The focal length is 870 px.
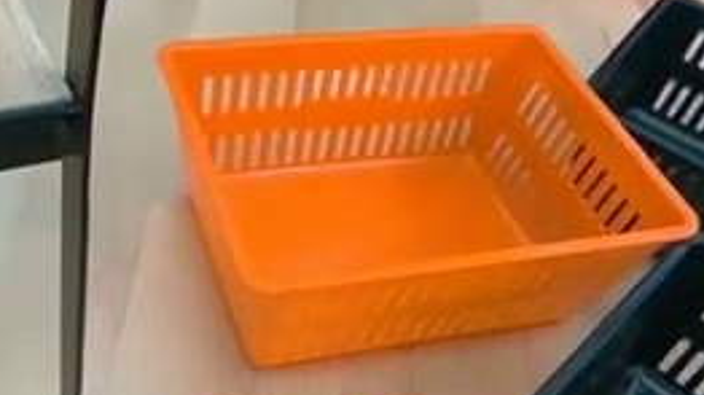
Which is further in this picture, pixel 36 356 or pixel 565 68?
pixel 565 68

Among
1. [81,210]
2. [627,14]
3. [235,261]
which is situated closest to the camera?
[81,210]

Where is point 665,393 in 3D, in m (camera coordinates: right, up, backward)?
(0.109, -0.070, -0.320)

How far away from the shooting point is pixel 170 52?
12.08 inches

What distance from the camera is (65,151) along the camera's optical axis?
13.9 cm

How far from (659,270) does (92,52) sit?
0.220 m

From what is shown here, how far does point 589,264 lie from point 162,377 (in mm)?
147

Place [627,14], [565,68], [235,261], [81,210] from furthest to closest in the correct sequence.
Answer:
1. [627,14]
2. [565,68]
3. [235,261]
4. [81,210]

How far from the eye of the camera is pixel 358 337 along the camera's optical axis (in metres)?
0.295

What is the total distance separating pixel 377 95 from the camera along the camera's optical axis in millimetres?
360

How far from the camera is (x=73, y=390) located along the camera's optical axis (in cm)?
19.8

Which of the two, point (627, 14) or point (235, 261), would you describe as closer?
point (235, 261)

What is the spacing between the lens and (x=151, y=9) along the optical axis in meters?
0.432

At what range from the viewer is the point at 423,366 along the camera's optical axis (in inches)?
12.33

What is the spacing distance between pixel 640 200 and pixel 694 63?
13.5 cm

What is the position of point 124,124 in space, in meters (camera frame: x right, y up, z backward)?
(-0.097, 0.031, -0.367)

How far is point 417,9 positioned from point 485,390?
0.238m

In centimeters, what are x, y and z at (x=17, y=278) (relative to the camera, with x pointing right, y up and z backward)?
(-11.9, -2.8, -29.4)

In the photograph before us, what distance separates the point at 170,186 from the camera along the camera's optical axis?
0.347 metres

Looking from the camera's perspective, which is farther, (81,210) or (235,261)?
(235,261)

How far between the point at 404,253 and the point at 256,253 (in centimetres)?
6.0

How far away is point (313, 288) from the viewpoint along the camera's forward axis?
25.5 centimetres

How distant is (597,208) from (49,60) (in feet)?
0.795
